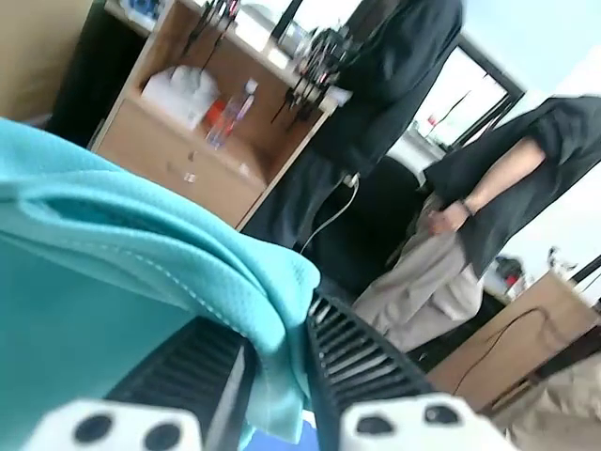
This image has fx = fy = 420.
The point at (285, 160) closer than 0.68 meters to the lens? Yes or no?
No.
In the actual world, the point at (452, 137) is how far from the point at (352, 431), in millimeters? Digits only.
2387
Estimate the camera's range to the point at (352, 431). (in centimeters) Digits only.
7.2
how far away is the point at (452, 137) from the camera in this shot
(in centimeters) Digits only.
227.8
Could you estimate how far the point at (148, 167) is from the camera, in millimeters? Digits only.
1338
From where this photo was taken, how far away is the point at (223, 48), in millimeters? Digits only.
1385
